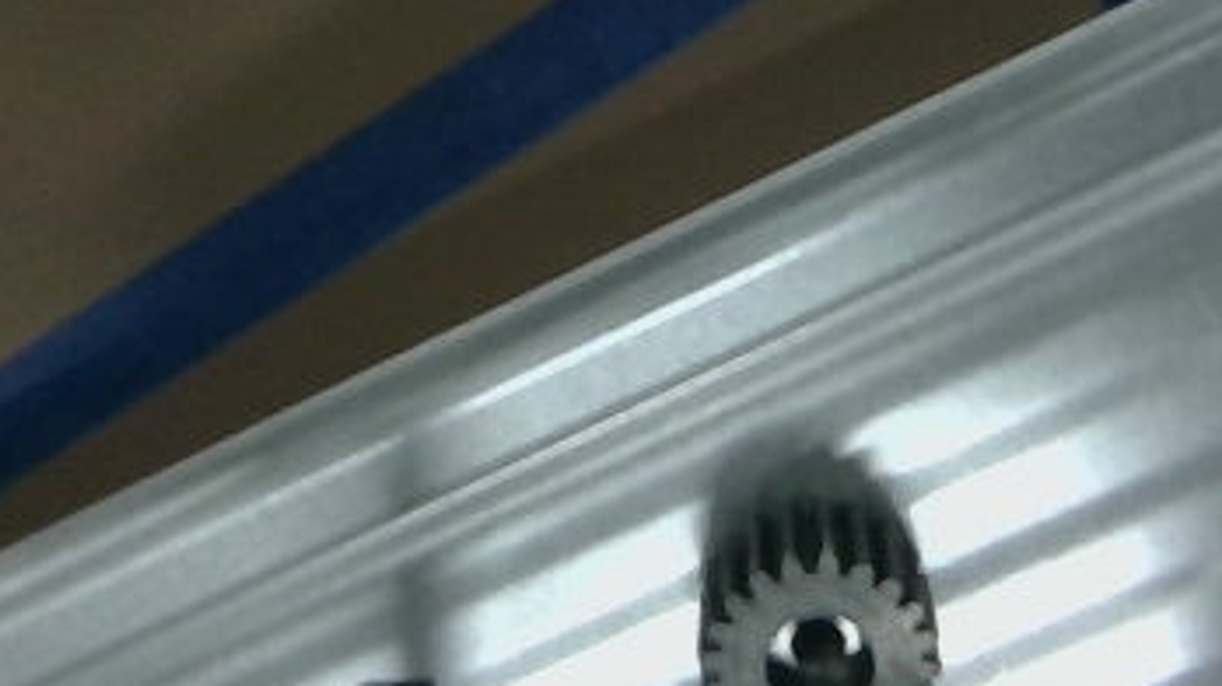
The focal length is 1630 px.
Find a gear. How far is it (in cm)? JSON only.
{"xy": [817, 638], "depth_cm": 14.7}
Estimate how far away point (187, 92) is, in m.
0.148
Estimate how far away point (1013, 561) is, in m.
0.154
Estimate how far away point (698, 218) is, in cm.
14.6
